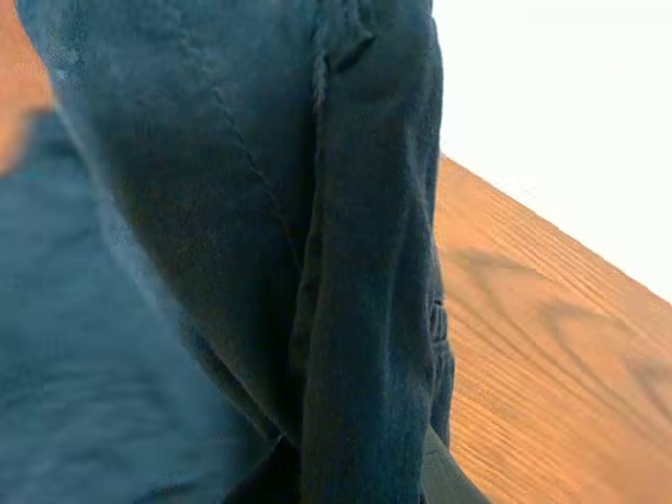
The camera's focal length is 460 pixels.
Operator: Given 14 cm, is the spot at pixel x=24, y=177 nearer the camera than that? Answer in JSON.
Robot: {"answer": false}
Operator: From the spot at pixel x=462, y=448, how far is the spot at pixel x=142, y=360? (in centimeters) Answer in JSON.
Robot: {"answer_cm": 23.7}
Operator: Length of the straight line joining the spot at pixel x=478, y=139 and the spot at pixel x=88, y=249? (in centimeters) Answer in JSON.
Robot: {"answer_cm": 32.8}
Operator: Of the spot at pixel x=465, y=230 and the spot at pixel x=142, y=360, which lies nearer to the camera? Answer in JSON.
Robot: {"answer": "spot at pixel x=142, y=360"}
Operator: Give me the range from the camera to the spot at pixel x=462, y=448. (in centimeters) Answer in JSON.
Robot: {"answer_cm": 33.8}
